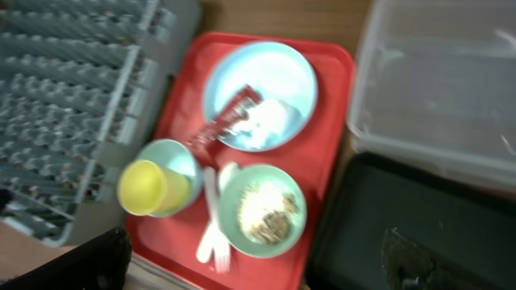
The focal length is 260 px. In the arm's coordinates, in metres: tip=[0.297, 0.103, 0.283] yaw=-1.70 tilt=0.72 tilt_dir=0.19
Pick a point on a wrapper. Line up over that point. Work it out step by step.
Wrapper: pixel (226, 121)
Going straight down, the gripper lands at: (310, 219)
Error right in the image ≈ -0.122 m
Error up in the image ≈ 0.147 m
Image right, in the arm's axes = (cos(yaw), sin(yaw)) = (cos(-1.70), sin(-1.70)) = (-0.129, -0.992)
Image up, in the arm's axes = (-sin(yaw), cos(yaw)) = (0.992, -0.129)
Move = error right × image right + error up × image up = -0.122 × (-0.129, -0.992) + 0.147 × (0.992, -0.129) = (0.162, 0.102) m
Goal = tip + move = (0.297, 0.103) + (0.162, 0.102) = (0.459, 0.205) m
Distance to move = √(0.162² + 0.102²) = 0.191 m
Lined up to begin with (within 0.02 m)? 0.191 ≥ 0.02, so no
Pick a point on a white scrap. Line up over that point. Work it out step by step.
White scrap: pixel (270, 121)
Going straight down, the gripper lands at: (310, 219)
Error right in the image ≈ -0.055 m
Error up in the image ≈ 0.147 m
Image right, in the arm's axes = (cos(yaw), sin(yaw)) = (cos(-1.70), sin(-1.70)) = (-0.129, -0.992)
Image up, in the arm's axes = (-sin(yaw), cos(yaw)) = (0.992, -0.129)
Move = error right × image right + error up × image up = -0.055 × (-0.129, -0.992) + 0.147 × (0.992, -0.129) = (0.153, 0.036) m
Goal = tip + move = (0.297, 0.103) + (0.153, 0.036) = (0.450, 0.139) m
Distance to move = √(0.153² + 0.036²) = 0.157 m
Lined up to begin with (within 0.02 m)? 0.157 ≥ 0.02, so no
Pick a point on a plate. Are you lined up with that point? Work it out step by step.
Plate: pixel (274, 68)
Going straight down, the gripper lands at: (310, 219)
Error right in the image ≈ -0.048 m
Error up in the image ≈ 0.239 m
Image right, in the arm's axes = (cos(yaw), sin(yaw)) = (cos(-1.70), sin(-1.70)) = (-0.129, -0.992)
Image up, in the arm's axes = (-sin(yaw), cos(yaw)) = (0.992, -0.129)
Move = error right × image right + error up × image up = -0.048 × (-0.129, -0.992) + 0.239 × (0.992, -0.129) = (0.243, 0.017) m
Goal = tip + move = (0.297, 0.103) + (0.243, 0.017) = (0.540, 0.120) m
Distance to move = √(0.243² + 0.017²) = 0.244 m
Lined up (within 0.02 m)? 0.244 ≥ 0.02, so no
